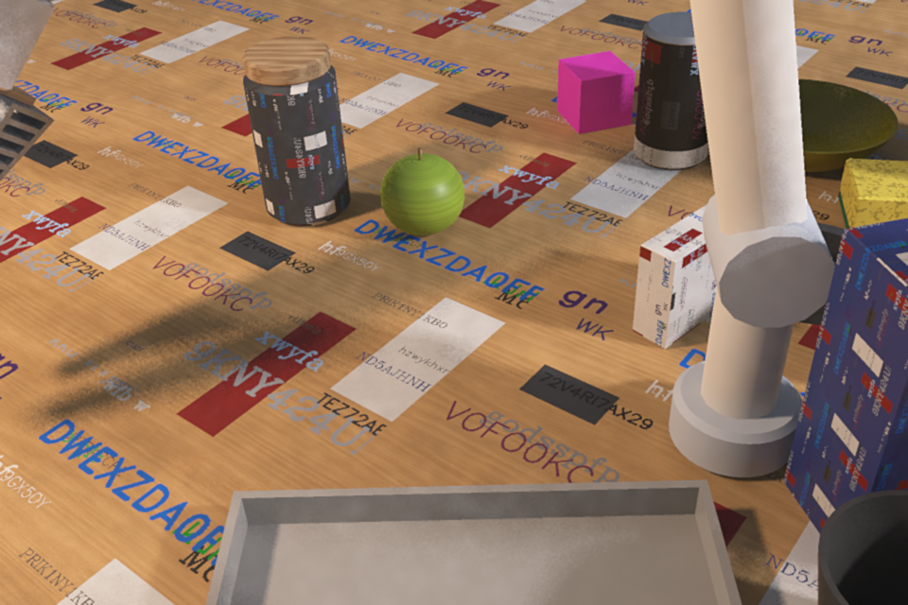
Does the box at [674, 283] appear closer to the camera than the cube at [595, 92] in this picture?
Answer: Yes.
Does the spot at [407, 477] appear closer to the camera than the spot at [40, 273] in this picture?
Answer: Yes.
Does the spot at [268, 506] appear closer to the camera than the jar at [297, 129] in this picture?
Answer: Yes.
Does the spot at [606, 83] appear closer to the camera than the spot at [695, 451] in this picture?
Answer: No.
